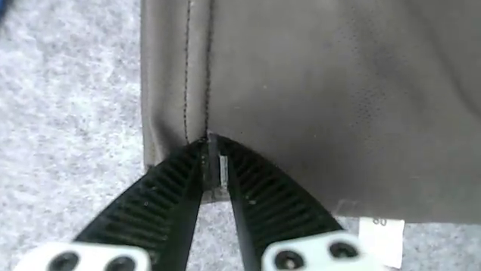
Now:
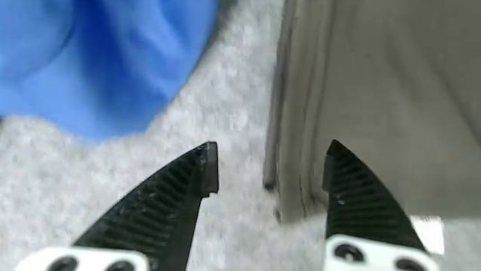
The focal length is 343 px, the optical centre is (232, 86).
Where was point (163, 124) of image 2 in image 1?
out of view
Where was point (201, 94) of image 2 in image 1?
[37, 24]
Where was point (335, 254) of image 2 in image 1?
on the gripper
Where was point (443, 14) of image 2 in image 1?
out of view
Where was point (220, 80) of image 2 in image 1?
[65, 2]
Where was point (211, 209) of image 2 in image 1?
[76, 207]
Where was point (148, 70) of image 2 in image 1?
out of view
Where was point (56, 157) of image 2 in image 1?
out of view
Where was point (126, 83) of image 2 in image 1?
out of view
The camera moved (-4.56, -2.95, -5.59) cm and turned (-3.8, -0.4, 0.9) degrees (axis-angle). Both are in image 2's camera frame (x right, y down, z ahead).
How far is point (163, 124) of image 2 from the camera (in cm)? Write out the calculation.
In image 1: out of view, so can't triangulate
Estimated depth ≈ 17.0 cm
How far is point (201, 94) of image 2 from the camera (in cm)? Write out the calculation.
In image 1: (37, 24)
Lens distortion: small
With the camera's turn undone = (37, 24) rotated by (3.8, 0.4, -0.9) degrees = (36, 4)
Shift in x = 36 − 201 = -165 px
Pixels from centre = 36 − 232 = -196 px
Depth = (focal length × move right − pixels from centre × move ahead) / shift = (343 × (-4.56) − (-196) × (-5.59)) / (-165) = (-1564.08 − 1095.64) / (-165) = -2659.72 / (-165) = 16.1 cm
